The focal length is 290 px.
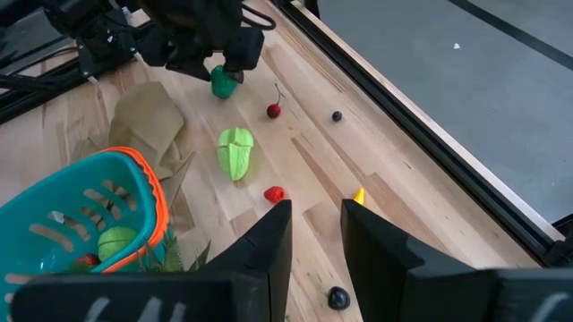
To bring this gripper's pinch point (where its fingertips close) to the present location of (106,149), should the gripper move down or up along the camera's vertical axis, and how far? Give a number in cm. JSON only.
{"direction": "up", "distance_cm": 3.4}

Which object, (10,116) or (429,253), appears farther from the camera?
(10,116)

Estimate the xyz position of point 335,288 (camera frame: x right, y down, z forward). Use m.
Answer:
(0.048, 0.140, 0.319)

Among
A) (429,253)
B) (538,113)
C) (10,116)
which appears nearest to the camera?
(429,253)

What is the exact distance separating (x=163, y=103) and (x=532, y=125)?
1554mm

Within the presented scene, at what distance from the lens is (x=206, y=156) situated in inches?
17.94

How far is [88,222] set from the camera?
42.1 centimetres

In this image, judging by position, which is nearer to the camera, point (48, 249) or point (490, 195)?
point (490, 195)

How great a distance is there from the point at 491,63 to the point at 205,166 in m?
1.70

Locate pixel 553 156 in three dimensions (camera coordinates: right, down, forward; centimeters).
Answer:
(111.4, -2.1, 122.2)

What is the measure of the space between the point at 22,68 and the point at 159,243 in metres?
0.70

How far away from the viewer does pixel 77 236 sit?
41.7 cm

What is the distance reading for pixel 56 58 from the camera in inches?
26.93

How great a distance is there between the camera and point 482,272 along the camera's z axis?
3.8 cm

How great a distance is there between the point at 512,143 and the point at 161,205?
1.49 meters

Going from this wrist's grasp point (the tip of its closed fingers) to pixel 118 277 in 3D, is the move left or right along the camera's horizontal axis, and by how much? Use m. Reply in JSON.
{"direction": "left", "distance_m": 0.032}

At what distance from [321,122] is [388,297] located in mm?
391

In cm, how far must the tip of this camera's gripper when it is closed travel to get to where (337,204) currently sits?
27.4

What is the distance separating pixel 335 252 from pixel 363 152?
0.471ft

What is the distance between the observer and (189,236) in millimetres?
394

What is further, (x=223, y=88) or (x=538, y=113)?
(x=538, y=113)

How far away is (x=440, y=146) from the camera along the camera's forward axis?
14.91 inches

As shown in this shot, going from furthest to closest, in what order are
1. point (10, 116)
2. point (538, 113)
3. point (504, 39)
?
1. point (504, 39)
2. point (538, 113)
3. point (10, 116)

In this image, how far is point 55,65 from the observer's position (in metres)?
0.67

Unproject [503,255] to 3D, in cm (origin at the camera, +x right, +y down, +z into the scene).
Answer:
(22.9, 10.1, 31.1)

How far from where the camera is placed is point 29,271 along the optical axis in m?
0.38

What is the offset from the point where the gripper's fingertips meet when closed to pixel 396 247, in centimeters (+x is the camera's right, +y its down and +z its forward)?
(1.4, 0.1, -4.2)
